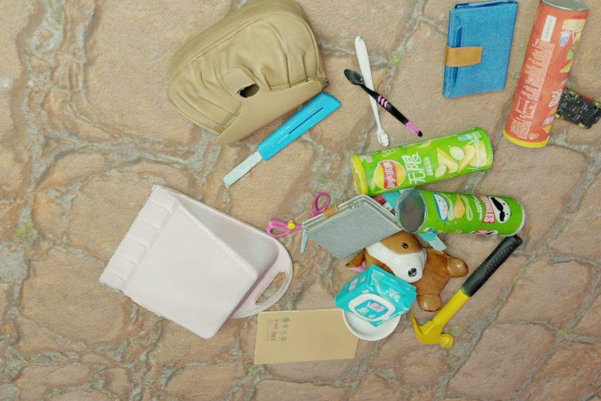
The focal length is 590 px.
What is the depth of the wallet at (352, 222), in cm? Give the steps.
Edges: (317, 244), (386, 208)
Physical size: about 12.4 cm
Apparent size = sqrt((386 - 317)^2 + (244 - 208)^2) = 78 px
Distance = focal length * physical size / apparent size = 590 * 12.4 / 78 = 93.8 cm
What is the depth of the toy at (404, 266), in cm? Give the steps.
Edges: (354, 256), (442, 306)
Physical size: about 17.6 cm
Apparent size = sqrt((442 - 354)^2 + (306 - 256)^2) = 101 px
Distance = focal length * physical size / apparent size = 590 * 17.6 / 101 = 102.8 cm
